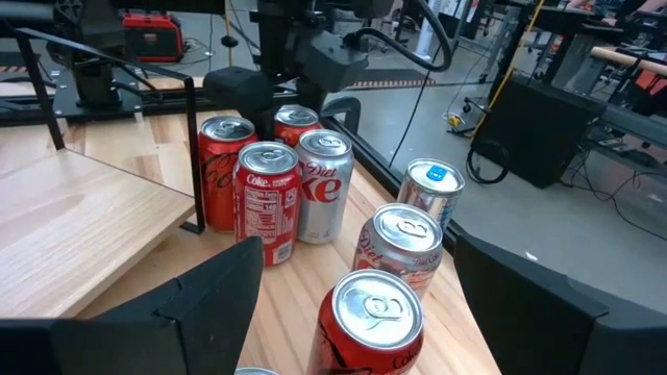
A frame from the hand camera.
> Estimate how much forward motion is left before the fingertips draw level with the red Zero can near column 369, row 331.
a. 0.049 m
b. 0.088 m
a. 0.049 m
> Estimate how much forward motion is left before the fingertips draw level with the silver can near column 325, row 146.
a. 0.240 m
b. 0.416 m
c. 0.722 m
a. 0.240 m
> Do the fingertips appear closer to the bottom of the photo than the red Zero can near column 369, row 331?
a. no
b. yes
a. no
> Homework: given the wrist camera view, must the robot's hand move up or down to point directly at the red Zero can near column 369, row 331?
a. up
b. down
b. down
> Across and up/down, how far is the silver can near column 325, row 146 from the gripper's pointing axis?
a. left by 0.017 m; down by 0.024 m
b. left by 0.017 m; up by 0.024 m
a. left by 0.017 m; down by 0.024 m
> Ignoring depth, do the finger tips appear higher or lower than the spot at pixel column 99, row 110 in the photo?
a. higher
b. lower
b. lower
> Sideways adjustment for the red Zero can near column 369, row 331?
right by 0.010 m
